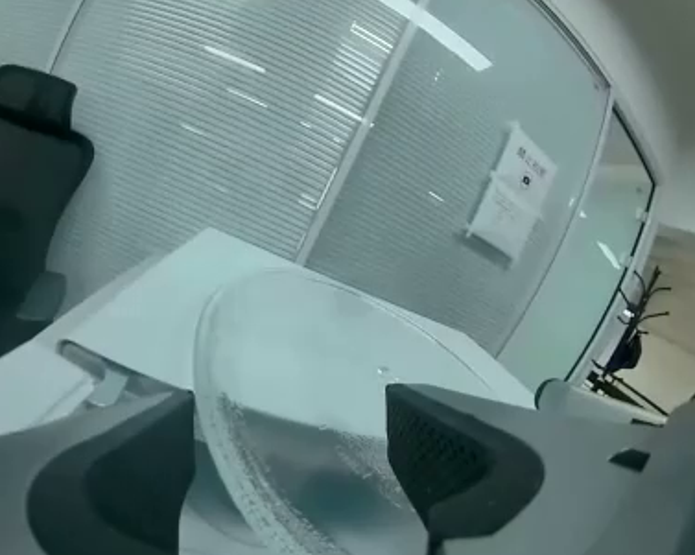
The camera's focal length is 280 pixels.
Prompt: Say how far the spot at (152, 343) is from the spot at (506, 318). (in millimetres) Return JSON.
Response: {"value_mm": 1400}

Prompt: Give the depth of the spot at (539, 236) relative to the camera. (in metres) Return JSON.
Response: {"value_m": 1.134}

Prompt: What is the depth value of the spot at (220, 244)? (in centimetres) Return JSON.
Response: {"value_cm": 27.8}

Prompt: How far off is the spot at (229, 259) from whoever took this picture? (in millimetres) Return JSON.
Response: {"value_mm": 252}

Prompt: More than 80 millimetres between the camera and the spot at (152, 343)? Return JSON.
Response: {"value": true}

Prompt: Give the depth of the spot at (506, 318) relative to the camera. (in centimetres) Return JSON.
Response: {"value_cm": 123.2}

